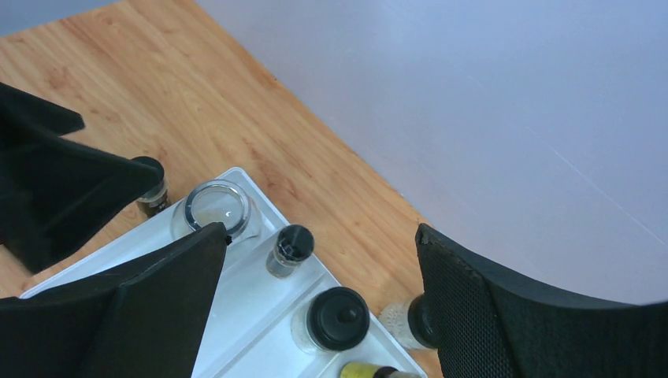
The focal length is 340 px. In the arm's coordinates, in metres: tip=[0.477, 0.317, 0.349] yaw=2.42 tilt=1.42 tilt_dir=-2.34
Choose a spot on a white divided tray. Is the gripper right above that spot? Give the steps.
White divided tray: at (246, 346)
Going straight down, the gripper lands at: (246, 332)
Error right in the picture ≈ 0.002 m
Error up in the picture ≈ -0.016 m
Picture right, in the arm's axes = (cos(yaw), sin(yaw)) = (cos(2.42), sin(2.42)) = (-0.751, 0.661)
Picture up, in the arm's axes = (-sin(yaw), cos(yaw)) = (-0.661, -0.751)
Move = error right × picture right + error up × picture up = 0.002 × (-0.751, 0.661) + (-0.016) × (-0.661, -0.751) = (0.009, 0.013) m
Target = tip + move = (0.477, 0.317) + (0.009, 0.013) = (0.486, 0.330) m
Distance to move = √(0.009² + 0.013²) = 0.016 m
Lined up (within 0.02 m)? 0.016 < 0.02, so yes
